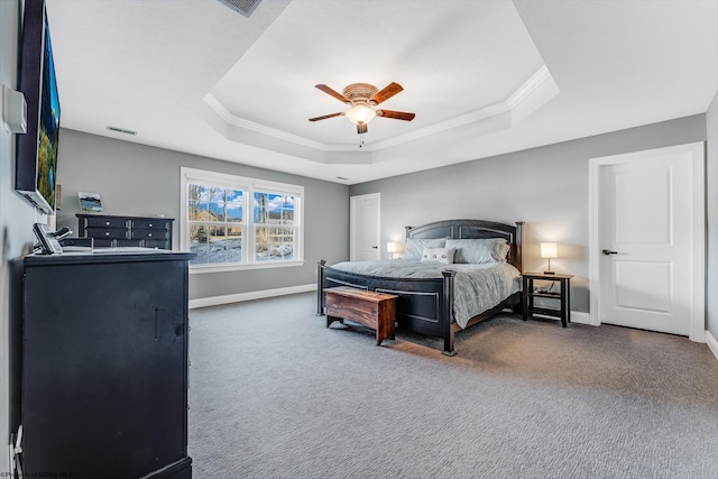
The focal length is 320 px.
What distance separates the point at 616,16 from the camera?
1.91m

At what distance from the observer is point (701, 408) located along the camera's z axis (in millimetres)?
2029

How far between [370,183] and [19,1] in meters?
6.06

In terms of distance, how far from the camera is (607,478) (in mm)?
1448

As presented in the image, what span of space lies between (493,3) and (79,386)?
121 inches

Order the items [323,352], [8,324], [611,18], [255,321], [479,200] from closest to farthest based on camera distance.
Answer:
[8,324], [611,18], [323,352], [255,321], [479,200]

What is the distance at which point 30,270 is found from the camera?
105 centimetres

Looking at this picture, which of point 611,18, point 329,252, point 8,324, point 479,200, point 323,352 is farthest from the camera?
point 329,252

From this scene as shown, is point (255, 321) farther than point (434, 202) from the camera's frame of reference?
No

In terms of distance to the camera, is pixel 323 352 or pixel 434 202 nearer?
pixel 323 352

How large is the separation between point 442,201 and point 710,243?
3335 millimetres

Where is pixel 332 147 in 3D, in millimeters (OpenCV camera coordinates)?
(-457, -1595, 5477)

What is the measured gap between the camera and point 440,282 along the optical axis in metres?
3.14

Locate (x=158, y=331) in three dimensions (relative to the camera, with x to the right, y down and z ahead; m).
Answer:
(-0.82, 0.38, 1.30)

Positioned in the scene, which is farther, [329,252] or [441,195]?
[329,252]

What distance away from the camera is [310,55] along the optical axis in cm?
280

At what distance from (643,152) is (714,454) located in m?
3.41

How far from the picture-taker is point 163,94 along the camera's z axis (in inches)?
118

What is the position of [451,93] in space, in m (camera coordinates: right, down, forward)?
(1.04, -1.64, 3.56)

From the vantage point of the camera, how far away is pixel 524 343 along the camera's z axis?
11.0 feet

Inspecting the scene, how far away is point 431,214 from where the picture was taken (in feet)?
19.3

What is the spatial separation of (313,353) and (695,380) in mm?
3088

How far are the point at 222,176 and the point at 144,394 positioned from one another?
15.1 feet
